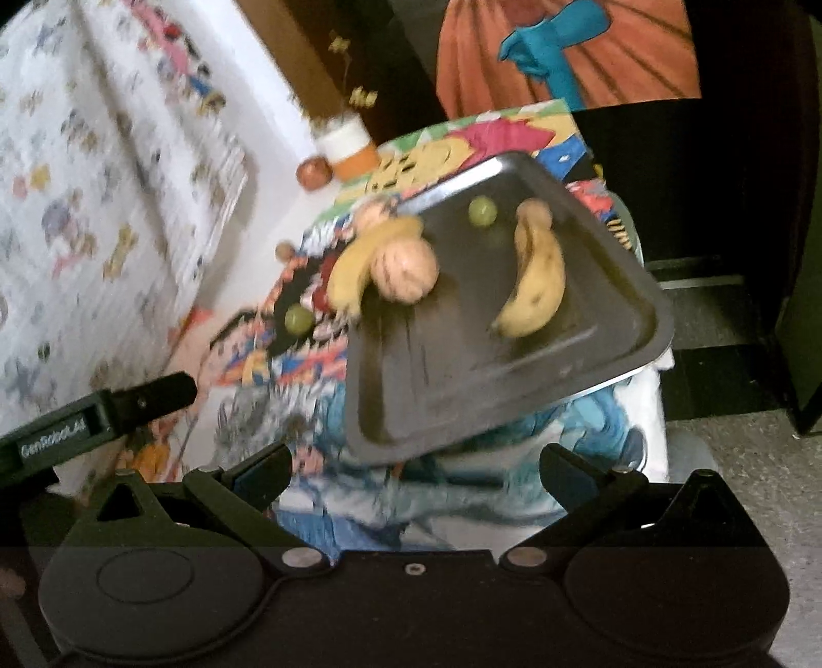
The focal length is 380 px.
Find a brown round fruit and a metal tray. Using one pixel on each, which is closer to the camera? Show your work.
Brown round fruit: at (404, 267), depth: about 27.3 cm
Metal tray: at (432, 379), depth: about 24.4 cm
Comparison: 24.4 < 27.3
Closer: metal tray
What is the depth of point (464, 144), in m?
0.49
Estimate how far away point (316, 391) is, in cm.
28.1
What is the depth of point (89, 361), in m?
0.30
